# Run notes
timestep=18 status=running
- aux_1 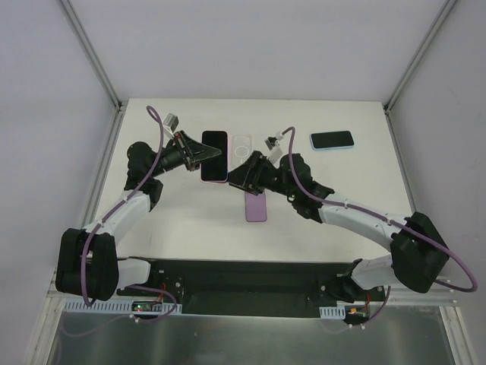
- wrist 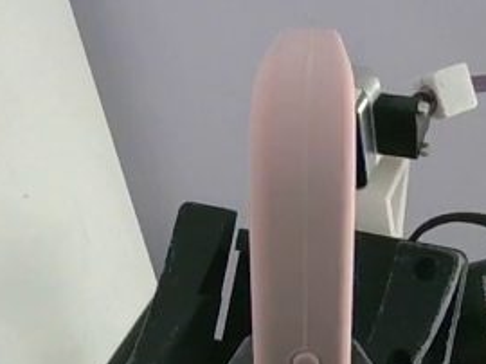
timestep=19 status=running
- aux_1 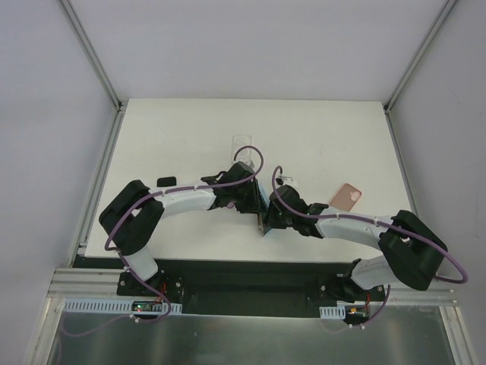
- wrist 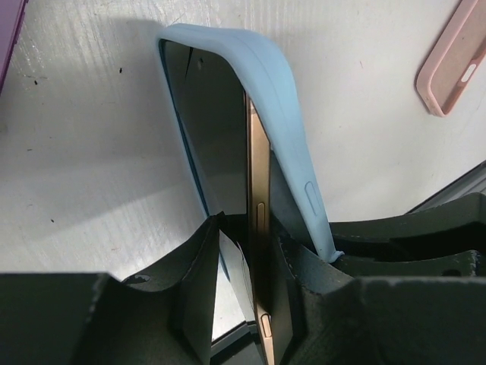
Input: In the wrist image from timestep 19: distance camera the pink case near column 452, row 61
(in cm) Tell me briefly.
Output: Approximately 27.0 centimetres.
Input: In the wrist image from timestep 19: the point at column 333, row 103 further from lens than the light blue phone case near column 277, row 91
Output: Yes.
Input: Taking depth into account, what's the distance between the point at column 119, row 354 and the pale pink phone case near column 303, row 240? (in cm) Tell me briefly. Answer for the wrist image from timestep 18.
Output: About 67.8 centimetres apart.
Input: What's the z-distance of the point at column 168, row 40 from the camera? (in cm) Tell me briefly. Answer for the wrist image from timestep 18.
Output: About 83.6 centimetres.
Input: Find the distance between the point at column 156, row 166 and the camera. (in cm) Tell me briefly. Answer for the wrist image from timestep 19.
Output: It's 14.5 centimetres away.
